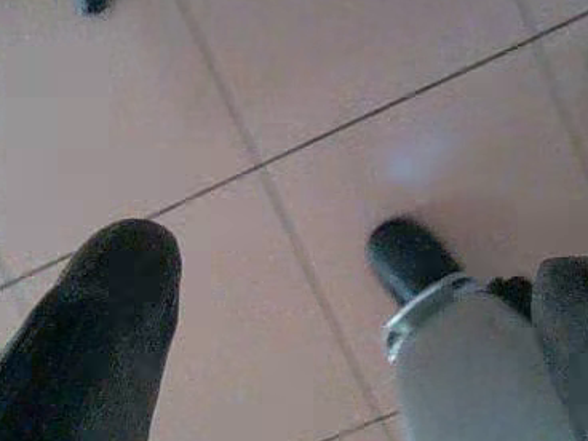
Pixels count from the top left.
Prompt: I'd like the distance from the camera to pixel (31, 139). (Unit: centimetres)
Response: 68.2 cm.

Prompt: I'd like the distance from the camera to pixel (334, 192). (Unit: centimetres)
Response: 65.3 cm.

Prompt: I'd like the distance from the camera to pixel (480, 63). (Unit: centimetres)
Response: 62.0 cm.

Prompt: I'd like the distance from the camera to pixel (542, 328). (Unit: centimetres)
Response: 10.2 cm.

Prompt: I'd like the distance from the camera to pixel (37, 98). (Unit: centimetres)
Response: 67.3 cm.

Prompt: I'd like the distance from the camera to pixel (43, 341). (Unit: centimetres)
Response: 6.7 cm.

